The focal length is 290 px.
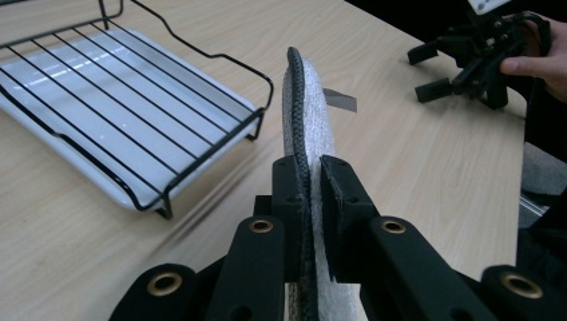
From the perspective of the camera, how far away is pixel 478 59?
1.172 ft

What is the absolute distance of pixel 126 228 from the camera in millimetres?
200

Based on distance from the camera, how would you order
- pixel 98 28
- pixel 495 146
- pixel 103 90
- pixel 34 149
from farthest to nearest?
pixel 495 146 → pixel 98 28 → pixel 103 90 → pixel 34 149

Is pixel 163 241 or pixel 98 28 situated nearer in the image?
pixel 163 241

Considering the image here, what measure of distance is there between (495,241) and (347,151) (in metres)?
0.16

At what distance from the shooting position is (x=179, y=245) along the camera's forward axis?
20.1cm

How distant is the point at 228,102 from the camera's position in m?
0.27

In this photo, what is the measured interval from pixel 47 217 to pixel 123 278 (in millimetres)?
69

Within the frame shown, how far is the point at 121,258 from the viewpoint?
0.19 meters

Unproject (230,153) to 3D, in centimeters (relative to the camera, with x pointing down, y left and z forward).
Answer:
(-0.7, 4.8, 26.1)

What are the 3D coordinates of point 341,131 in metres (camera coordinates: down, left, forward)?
(-0.032, -0.063, 0.316)

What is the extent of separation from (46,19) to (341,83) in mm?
346

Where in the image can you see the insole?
[308,126]

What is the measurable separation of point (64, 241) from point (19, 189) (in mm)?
54

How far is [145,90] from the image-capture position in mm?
277

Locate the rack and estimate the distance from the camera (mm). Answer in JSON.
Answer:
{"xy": [134, 114], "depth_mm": 248}

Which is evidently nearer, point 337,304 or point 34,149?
point 337,304

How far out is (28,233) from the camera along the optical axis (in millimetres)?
184

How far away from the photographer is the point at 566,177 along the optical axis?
1.46 meters
